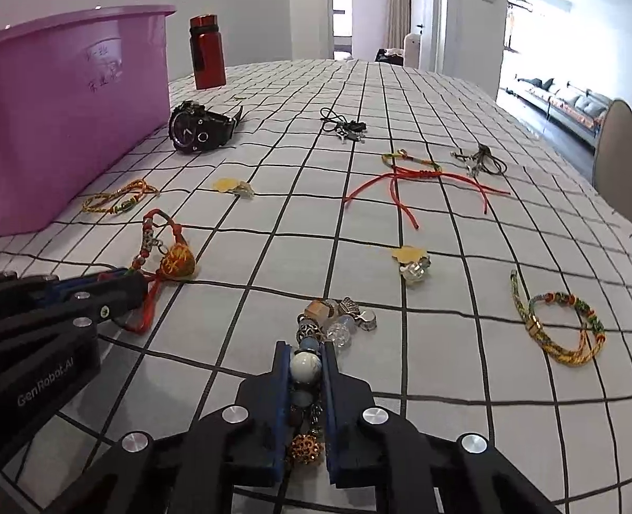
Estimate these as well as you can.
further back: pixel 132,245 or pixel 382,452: Pixel 132,245
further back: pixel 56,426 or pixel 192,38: Pixel 192,38
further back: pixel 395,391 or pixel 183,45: Pixel 183,45
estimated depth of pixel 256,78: 68 cm
